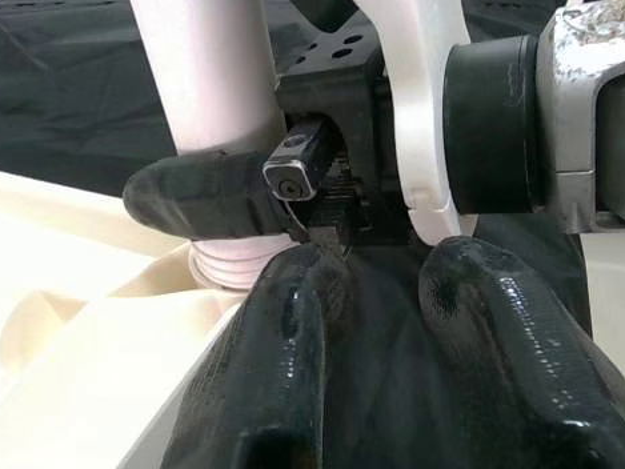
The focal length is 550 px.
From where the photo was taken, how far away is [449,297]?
83 mm

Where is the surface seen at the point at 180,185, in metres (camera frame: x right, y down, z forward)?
(-0.039, -0.014, 0.161)

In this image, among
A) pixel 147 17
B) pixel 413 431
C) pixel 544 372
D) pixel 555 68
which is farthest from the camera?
pixel 413 431

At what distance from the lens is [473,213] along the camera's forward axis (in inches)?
5.26

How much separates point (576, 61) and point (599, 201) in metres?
0.032

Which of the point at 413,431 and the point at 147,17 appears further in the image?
the point at 413,431

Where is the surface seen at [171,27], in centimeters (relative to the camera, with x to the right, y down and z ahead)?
(-3.8, -5.7, 14.9)

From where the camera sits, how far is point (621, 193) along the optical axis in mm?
109

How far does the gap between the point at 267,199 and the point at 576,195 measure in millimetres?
76

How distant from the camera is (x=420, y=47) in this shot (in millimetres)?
113

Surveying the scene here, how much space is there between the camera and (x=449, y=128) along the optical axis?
4.86 inches

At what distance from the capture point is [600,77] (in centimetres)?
9.9

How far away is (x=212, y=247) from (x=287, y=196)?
0.192 feet

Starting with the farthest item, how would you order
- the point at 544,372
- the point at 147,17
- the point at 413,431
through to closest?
the point at 413,431, the point at 147,17, the point at 544,372

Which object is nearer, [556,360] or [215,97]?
[556,360]

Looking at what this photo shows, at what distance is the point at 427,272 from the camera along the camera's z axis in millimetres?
94

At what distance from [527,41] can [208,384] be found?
0.337 ft

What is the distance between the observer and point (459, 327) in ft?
0.257

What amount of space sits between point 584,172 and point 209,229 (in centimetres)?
10.2

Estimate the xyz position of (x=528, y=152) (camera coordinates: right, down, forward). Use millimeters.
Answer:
(48, -18, 117)

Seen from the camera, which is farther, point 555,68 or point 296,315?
point 555,68

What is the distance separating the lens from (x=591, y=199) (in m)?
0.114

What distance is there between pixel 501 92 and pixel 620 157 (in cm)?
2.8
